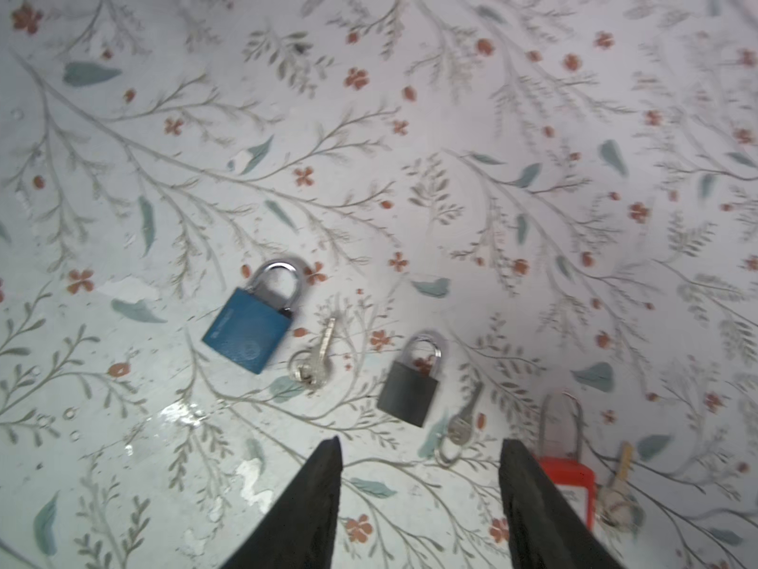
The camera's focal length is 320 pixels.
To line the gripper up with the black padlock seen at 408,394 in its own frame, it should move 0.7 cm left and 6.1 cm down.
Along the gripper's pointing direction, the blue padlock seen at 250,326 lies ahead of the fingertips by 9.1 cm.
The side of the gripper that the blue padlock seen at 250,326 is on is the left.
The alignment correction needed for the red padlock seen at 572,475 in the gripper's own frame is 9.3 cm right and 10.1 cm down.
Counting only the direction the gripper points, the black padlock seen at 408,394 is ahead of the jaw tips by 8.2 cm.
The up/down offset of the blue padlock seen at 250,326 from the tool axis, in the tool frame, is 2.0 cm down.
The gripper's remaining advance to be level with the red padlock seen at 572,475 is 5.9 cm.
